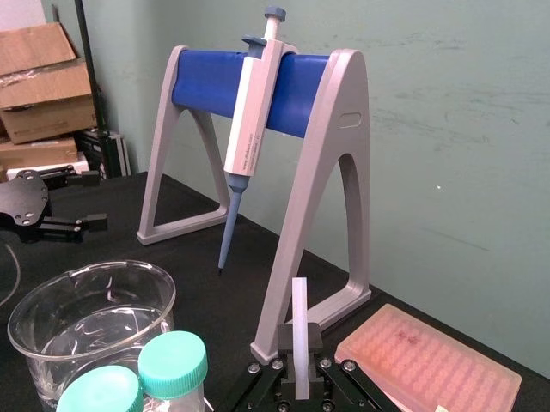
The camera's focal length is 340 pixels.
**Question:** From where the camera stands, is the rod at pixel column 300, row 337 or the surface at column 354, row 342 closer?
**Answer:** the rod at pixel column 300, row 337

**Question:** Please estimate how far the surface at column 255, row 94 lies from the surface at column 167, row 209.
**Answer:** 0.393 m

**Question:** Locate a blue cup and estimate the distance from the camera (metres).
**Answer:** no blue cup in view

